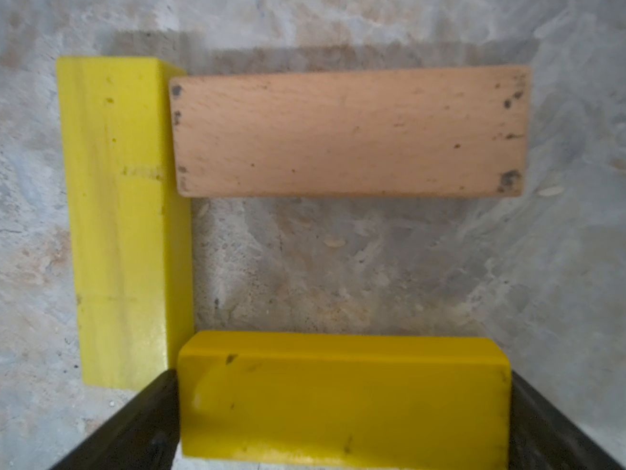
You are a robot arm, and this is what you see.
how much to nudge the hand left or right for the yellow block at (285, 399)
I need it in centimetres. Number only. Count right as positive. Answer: -1.4
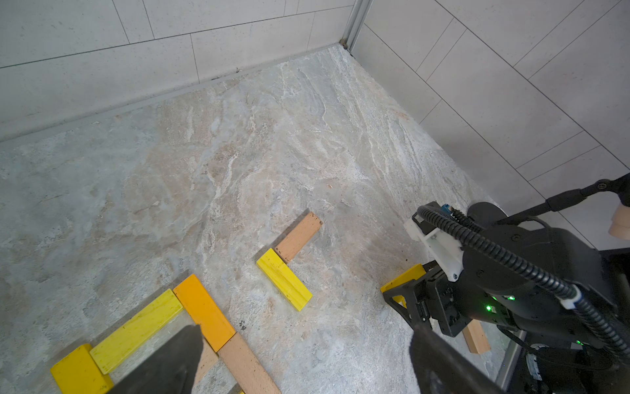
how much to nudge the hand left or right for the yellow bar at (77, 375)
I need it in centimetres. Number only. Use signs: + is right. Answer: -23.3
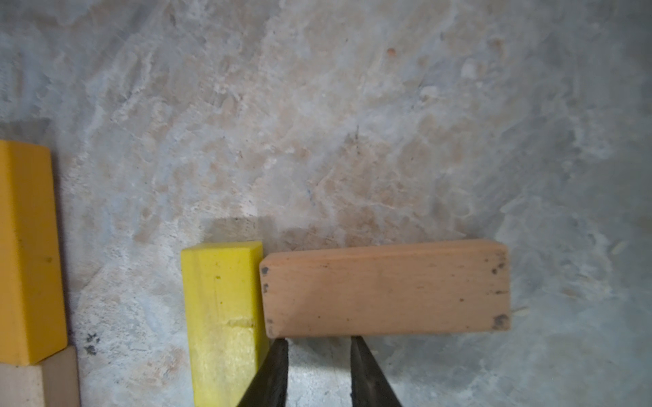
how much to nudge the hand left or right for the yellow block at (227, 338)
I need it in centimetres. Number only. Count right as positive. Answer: -3.6
